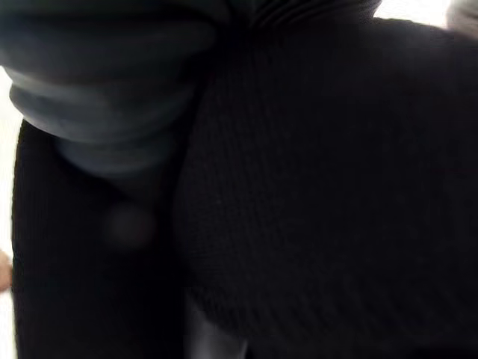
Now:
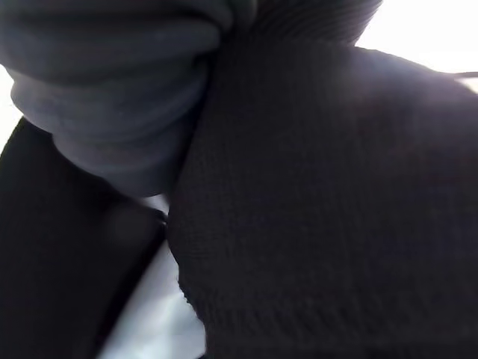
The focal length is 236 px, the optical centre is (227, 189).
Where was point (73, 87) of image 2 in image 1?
on the gripper
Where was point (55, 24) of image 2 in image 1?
on the gripper
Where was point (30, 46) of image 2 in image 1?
on the gripper
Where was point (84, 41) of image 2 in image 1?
on the gripper
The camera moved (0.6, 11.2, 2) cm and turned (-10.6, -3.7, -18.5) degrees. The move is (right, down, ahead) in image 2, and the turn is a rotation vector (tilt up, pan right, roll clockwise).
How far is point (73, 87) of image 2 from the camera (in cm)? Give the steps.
Same point in image 1: it moves with the camera, so can't triangulate
Depth by eye: about 4.2 cm
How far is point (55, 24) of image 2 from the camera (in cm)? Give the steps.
Same point in image 1: it moves with the camera, so can't triangulate
Depth by eye: about 3.4 cm
